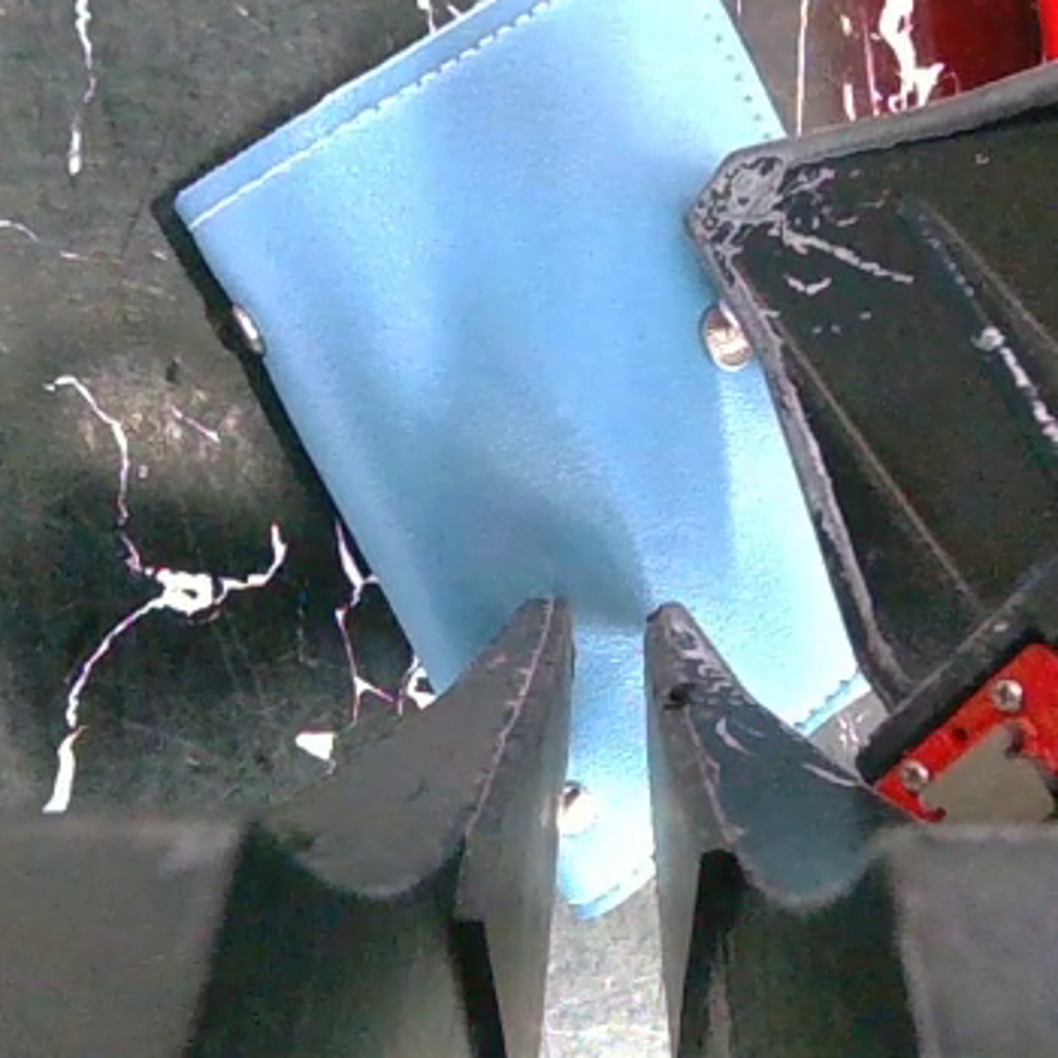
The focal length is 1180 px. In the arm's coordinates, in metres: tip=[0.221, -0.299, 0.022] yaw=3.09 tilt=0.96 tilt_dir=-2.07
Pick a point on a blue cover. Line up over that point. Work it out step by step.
Blue cover: pixel (451, 249)
Spot straight below the gripper: (593, 630)
Error right in the image: about -0.019 m
Error up in the image: about 0.047 m
Image right, in the arm's axes = (cos(yaw), sin(yaw)) = (cos(3.09), sin(3.09)) = (-0.999, 0.052)
Image up, in the arm's axes = (-sin(yaw), cos(yaw)) = (-0.052, -0.999)
Move = error right * image right + error up * image up = -0.019 * (-0.999, 0.052) + 0.047 * (-0.052, -0.999) = (0.017, -0.048) m
New position = tip + move = (0.221, -0.299) + (0.017, -0.048) = (0.238, -0.347) m
Distance to move = sqrt(0.017^2 + (-0.048)^2) = 0.051 m
Lined up already (within 0.02 m)? 0.051 >= 0.02, so no
